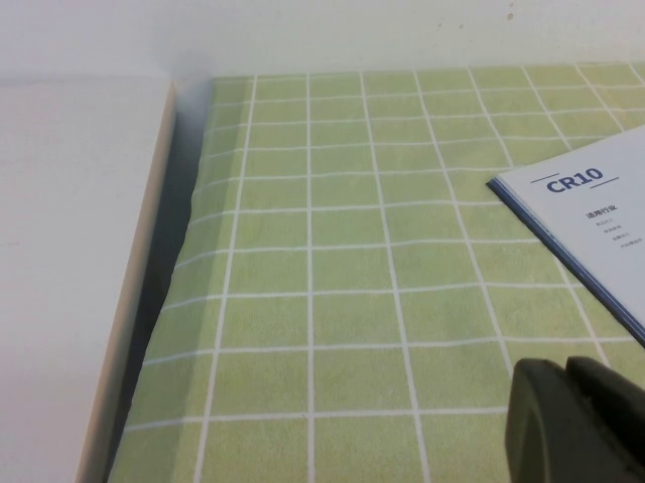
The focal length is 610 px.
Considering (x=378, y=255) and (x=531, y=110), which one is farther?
(x=531, y=110)

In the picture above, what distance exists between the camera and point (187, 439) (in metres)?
0.297

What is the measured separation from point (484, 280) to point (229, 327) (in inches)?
6.23

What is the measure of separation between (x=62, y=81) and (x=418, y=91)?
0.358 m

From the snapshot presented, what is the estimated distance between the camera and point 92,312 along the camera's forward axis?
36.4cm

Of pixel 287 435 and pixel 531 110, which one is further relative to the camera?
pixel 531 110

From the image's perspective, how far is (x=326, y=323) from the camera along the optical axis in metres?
0.352

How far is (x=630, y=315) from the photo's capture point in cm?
34.7

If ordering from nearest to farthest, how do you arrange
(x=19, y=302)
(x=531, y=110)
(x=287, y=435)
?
(x=287, y=435), (x=19, y=302), (x=531, y=110)

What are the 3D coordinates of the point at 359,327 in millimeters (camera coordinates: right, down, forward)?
(23, 45, 350)

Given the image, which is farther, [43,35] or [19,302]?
[43,35]

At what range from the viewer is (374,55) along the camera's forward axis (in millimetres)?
617

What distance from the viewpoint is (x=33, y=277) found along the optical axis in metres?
0.390

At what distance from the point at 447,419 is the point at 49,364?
0.700 ft

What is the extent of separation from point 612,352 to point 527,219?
119 millimetres

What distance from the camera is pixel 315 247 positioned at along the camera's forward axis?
1.336 ft

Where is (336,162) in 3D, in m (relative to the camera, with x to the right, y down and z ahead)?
(0.014, -0.071, 0.491)

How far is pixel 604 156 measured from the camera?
479 mm

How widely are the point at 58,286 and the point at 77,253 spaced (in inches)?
1.29

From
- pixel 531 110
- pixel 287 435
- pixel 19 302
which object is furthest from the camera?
pixel 531 110

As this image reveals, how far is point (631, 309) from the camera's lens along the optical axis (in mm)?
350

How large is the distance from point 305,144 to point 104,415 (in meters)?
0.281

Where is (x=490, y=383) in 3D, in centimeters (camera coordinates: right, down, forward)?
(8.9, 7.0, 31.7)
